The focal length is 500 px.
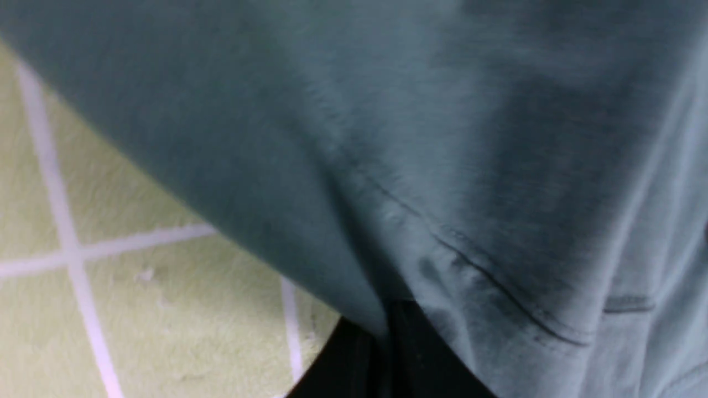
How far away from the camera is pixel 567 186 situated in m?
0.128

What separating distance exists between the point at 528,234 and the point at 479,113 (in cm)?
3.5

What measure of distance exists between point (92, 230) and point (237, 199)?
0.089 feet

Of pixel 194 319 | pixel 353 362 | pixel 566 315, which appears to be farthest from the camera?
pixel 566 315

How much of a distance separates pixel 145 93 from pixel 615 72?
0.352 ft

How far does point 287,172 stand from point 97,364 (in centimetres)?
5.6

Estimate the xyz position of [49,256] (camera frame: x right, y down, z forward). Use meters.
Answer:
(-0.058, 0.009, 0.093)

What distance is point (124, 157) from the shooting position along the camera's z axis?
0.094 metres

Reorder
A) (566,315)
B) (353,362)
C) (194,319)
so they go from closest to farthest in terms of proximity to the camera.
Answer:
(353,362) → (194,319) → (566,315)

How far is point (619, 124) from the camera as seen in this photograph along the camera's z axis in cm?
12.8

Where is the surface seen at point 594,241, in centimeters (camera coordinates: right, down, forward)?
(6.1, 0.9, 13.4)

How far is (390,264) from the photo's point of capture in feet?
0.390

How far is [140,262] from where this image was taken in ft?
0.328

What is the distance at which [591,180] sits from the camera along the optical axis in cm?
13.0

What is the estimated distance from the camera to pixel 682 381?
0.181 metres

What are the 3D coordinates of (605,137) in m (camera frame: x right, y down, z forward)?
(0.061, -0.018, 0.128)

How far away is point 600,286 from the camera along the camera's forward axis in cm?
13.9

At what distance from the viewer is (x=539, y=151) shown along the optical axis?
124 mm

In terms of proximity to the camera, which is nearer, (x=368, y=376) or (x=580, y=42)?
(x=368, y=376)

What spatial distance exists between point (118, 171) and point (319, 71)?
43mm

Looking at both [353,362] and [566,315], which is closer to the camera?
[353,362]
